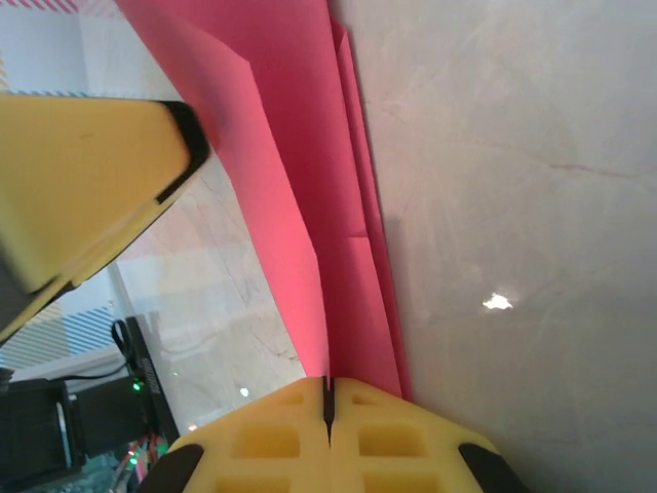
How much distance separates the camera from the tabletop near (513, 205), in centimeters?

5.6

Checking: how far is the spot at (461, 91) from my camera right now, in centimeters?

6.0

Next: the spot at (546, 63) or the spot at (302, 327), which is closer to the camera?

spot at (546, 63)

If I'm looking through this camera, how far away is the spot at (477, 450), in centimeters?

6.0

